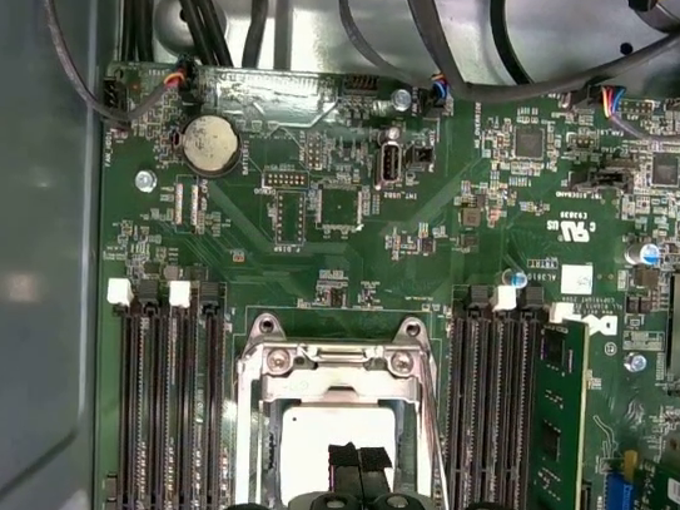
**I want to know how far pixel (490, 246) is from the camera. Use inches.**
I'd estimate 7.7 inches.

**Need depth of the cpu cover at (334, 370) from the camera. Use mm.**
Somewhere near 182 millimetres.

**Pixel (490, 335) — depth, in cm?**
Roughly 19.1 centimetres.

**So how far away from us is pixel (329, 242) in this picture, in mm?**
Approximately 189 millimetres.

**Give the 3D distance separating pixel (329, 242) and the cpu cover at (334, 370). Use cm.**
4.8 centimetres

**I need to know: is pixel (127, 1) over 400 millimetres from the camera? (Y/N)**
N.

